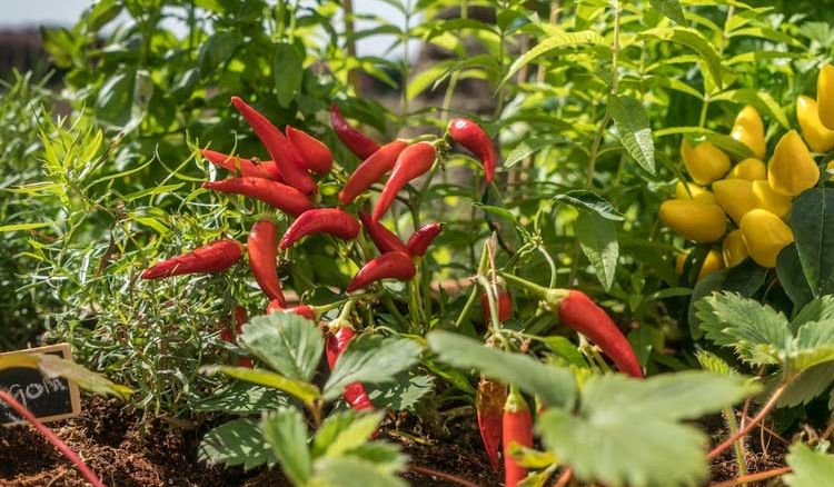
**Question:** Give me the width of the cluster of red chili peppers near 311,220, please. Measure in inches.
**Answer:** 6 inches

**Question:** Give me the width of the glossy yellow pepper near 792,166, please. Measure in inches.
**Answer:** 1 inch

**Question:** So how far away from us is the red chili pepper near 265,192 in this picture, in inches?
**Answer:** 26 inches

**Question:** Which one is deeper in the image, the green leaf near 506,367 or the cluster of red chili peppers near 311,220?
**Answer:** the cluster of red chili peppers

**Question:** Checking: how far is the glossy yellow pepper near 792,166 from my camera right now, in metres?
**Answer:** 0.72 metres

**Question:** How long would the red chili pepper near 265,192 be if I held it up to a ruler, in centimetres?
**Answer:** 5 centimetres

